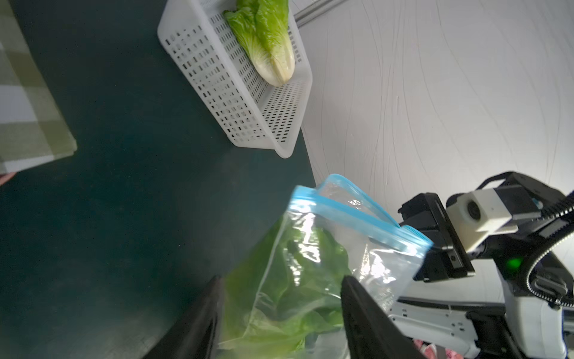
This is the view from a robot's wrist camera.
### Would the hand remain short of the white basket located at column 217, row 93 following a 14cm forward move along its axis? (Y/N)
Y

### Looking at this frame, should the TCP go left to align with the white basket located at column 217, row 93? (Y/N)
Y

